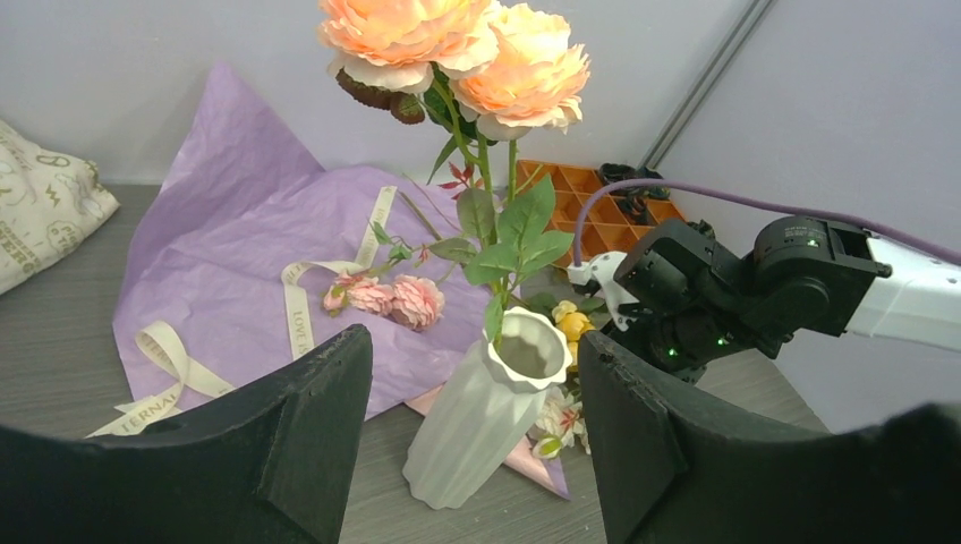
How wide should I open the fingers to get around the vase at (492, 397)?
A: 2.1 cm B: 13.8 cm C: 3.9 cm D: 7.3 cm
D
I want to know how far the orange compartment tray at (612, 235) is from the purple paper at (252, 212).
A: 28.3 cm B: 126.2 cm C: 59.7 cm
C
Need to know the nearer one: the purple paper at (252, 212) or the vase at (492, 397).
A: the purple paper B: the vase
B
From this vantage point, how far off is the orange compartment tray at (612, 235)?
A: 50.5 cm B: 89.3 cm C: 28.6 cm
B
